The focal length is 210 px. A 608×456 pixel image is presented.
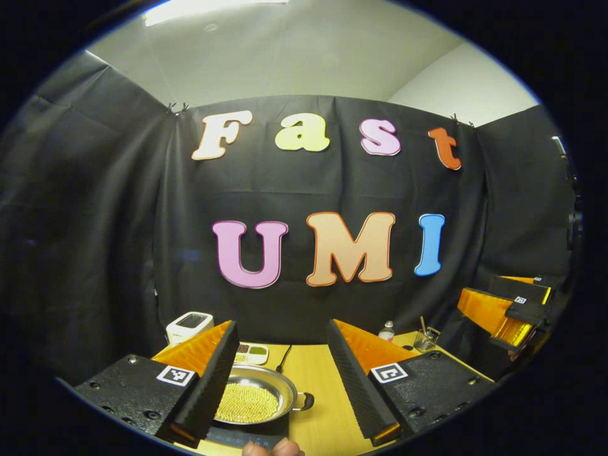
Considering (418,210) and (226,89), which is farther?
(226,89)

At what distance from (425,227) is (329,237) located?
1.424 ft

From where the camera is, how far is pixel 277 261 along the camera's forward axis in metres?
0.736

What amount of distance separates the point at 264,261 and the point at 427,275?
2.340 ft

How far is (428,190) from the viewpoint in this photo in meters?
0.771

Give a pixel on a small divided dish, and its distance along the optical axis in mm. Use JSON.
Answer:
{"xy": [249, 352], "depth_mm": 607}

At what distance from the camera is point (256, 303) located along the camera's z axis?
729mm

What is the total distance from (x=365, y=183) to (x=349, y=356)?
783 mm

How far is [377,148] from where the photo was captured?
32.30 inches

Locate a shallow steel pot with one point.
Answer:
(254, 398)

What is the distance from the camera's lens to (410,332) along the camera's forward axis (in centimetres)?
75.3

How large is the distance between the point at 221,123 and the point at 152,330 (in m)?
1.243

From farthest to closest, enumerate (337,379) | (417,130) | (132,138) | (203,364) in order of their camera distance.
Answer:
1. (417,130)
2. (132,138)
3. (337,379)
4. (203,364)

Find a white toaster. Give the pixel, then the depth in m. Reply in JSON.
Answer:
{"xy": [189, 325], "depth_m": 0.540}

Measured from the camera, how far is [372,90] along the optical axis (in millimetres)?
1694

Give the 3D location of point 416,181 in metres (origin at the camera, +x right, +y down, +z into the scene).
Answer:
(0.502, -0.232, 0.778)

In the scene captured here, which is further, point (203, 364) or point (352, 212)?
point (352, 212)

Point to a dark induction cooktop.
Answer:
(249,437)

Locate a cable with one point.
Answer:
[279,367]

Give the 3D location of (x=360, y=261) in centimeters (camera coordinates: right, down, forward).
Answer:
(21.9, 14.5, 74.3)

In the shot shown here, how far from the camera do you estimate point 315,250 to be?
74.0 centimetres

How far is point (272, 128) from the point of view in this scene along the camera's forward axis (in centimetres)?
85.8

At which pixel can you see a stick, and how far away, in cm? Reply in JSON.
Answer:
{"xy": [422, 323], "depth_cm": 64.4}
